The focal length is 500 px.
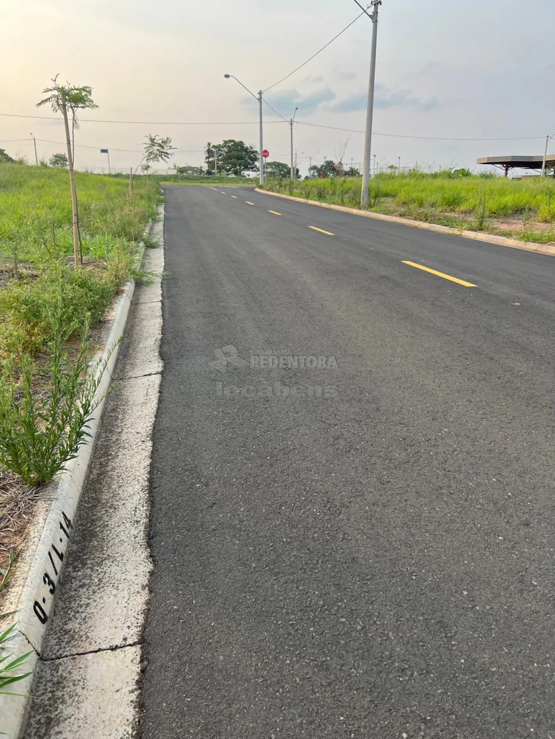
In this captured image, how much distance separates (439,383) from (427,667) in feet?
8.15

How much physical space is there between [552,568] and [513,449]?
38.4 inches

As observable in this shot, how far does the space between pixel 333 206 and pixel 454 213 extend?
720 centimetres

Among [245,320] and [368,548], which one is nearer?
[368,548]

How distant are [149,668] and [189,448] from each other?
1.47m

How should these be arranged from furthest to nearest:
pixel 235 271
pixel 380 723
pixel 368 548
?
pixel 235 271 → pixel 368 548 → pixel 380 723

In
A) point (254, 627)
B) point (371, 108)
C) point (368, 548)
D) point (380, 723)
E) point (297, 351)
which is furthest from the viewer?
point (371, 108)

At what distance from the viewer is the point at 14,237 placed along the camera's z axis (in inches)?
314

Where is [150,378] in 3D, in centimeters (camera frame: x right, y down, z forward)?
(-108, 8, 424)

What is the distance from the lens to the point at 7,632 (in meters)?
1.71

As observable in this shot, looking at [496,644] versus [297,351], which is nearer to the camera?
[496,644]

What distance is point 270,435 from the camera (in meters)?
3.28

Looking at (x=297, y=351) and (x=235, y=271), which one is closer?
(x=297, y=351)

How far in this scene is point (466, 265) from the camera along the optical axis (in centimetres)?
850

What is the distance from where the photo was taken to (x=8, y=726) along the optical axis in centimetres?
156

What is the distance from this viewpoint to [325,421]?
343cm

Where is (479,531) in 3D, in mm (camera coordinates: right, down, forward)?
(975, 780, 2400)

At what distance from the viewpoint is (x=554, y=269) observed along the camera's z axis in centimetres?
827

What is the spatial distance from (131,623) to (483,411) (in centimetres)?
262

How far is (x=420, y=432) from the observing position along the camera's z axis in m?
3.25

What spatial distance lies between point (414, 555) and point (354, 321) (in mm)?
3525

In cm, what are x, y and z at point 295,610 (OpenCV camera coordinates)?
(7, 98, 201)

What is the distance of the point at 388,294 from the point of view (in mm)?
6598
